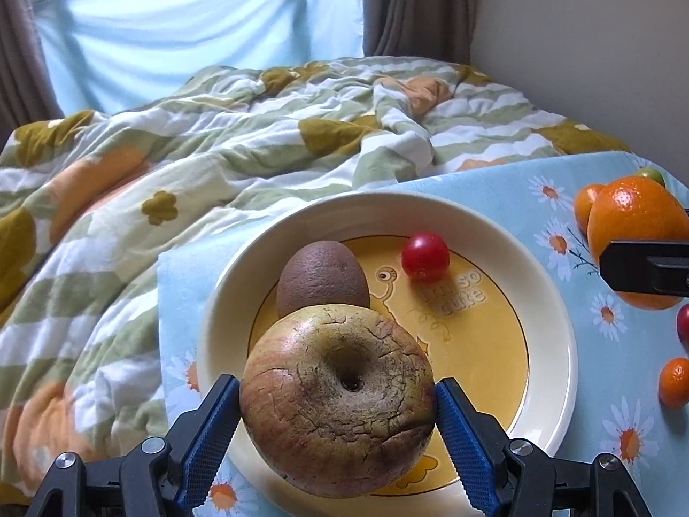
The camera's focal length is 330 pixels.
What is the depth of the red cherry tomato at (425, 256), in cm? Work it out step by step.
Actual size ≈ 3.2 cm
Edges: (425, 232), (425, 284)
Size in pixels = 284 − 232 = 52 px
Distance from the camera = focal length × actual size ÷ size in pixels = 330 × 3.2 ÷ 52 = 20.3 cm
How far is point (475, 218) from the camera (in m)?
0.197
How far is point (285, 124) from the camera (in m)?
0.589
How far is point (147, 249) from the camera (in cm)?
48.2
